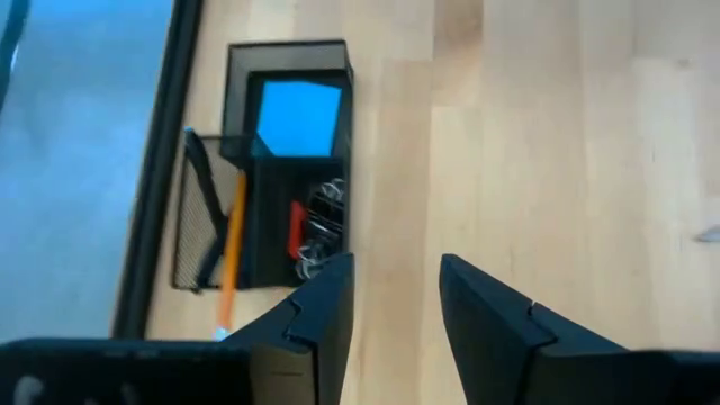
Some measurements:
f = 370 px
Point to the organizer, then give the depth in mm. x=261, y=192, 276 mm
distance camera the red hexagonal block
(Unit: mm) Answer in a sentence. I'd need a view that shows the red hexagonal block, and this one doesn't.
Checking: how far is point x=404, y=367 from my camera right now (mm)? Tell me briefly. Roughly 302 mm.
